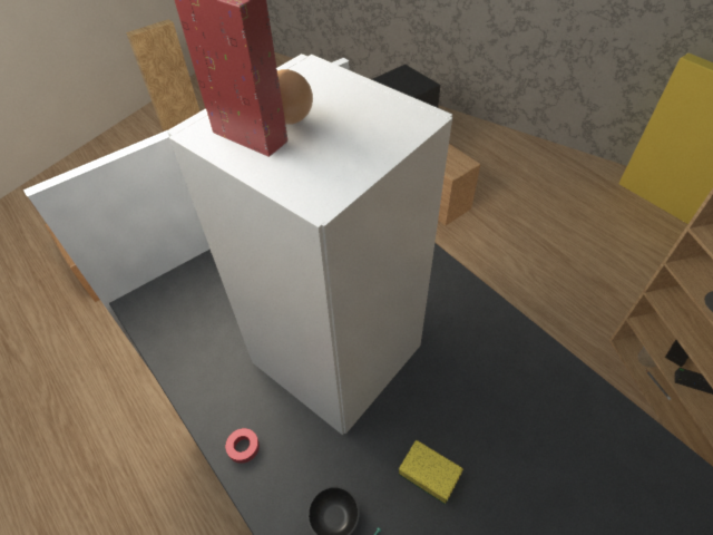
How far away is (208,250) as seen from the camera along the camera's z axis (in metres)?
1.316

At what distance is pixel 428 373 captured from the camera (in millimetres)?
1076

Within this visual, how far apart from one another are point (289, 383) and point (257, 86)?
24.90 inches

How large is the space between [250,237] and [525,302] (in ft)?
5.922

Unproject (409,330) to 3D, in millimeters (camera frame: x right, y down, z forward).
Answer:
(104, 124, 997)

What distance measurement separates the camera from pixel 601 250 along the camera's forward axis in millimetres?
2428

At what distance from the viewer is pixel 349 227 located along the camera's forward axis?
59.6 cm

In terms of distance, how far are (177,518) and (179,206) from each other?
3.727ft

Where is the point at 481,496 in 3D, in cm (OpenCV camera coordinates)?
(22.8, 41.6, 91.7)

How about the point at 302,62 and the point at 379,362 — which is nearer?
the point at 302,62

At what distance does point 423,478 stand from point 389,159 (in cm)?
59.3

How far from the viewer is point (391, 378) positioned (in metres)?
1.066

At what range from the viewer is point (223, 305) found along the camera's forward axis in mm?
1203

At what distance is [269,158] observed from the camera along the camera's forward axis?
625mm

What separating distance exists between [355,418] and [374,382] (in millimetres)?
84

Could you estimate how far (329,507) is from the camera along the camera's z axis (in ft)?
2.986

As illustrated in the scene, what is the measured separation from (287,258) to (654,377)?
1897 millimetres

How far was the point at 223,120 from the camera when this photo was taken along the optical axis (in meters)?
0.628

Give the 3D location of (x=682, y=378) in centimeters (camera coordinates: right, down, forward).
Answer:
(114.5, 39.0, 175.4)
